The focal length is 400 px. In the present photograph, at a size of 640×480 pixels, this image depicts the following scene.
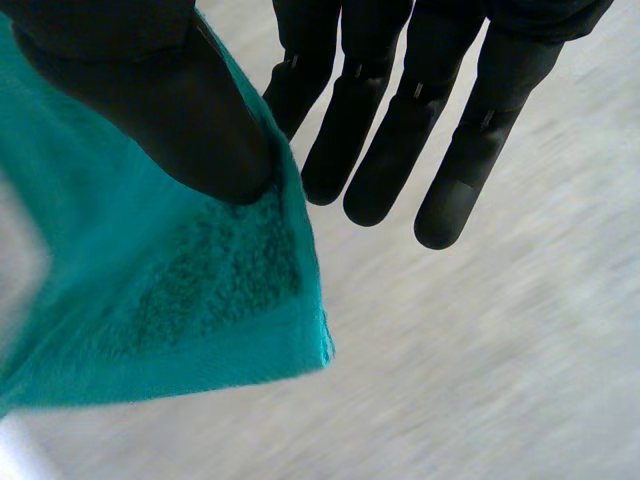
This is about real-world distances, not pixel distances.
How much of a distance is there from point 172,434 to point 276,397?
0.122 meters

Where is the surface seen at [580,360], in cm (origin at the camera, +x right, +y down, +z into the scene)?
(33.4, 15.7, 49.4)

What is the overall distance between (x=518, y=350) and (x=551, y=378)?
0.185 ft

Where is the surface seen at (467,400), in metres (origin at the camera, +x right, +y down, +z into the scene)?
(0.184, 0.199, 0.477)

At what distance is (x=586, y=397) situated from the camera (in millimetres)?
492

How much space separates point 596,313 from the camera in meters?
0.499

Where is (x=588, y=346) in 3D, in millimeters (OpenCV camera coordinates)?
(346, 139, 496)

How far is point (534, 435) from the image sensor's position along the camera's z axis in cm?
48.3

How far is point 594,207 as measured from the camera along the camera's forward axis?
1.669ft

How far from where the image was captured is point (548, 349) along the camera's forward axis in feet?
1.611

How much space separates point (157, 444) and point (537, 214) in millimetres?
533

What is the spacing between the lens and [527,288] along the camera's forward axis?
493mm

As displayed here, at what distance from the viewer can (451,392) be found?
47.6cm

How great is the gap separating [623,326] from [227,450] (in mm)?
515

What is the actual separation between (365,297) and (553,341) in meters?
0.249

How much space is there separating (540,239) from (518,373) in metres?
0.170

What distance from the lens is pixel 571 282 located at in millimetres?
499

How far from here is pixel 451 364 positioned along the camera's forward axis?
0.478 m
